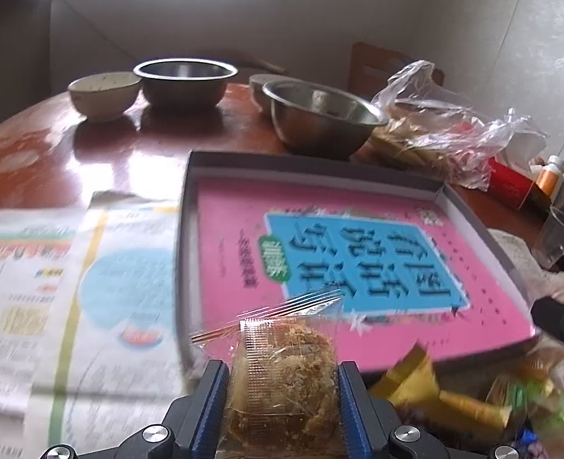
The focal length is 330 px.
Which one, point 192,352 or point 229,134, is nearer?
point 192,352

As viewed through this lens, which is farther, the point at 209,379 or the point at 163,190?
the point at 163,190

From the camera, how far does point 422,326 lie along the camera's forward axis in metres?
0.230

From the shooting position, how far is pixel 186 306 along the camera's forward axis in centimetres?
19.2

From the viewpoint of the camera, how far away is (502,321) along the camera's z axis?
25.2 cm

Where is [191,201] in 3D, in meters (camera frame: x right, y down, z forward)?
(-0.077, -0.025, 0.282)

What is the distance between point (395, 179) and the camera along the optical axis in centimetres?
37.3

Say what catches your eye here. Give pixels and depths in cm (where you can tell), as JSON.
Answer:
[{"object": "small pale bowl", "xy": [105, 94], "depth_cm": 38.7}, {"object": "clear wrapper", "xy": [284, 390]}, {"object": "tray", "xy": [184, 238]}]

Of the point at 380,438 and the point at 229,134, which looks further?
the point at 229,134

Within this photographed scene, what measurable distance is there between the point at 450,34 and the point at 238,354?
4.985ft

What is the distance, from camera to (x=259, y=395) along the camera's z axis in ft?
0.315

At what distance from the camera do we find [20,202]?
0.264 m

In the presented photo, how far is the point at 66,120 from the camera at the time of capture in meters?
0.430

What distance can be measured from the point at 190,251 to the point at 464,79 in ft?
4.291

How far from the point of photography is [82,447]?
0.123 meters

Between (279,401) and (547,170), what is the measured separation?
72.1 cm

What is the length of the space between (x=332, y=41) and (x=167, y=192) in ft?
4.141

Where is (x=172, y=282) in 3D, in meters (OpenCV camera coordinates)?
(-0.077, 0.036, 0.227)
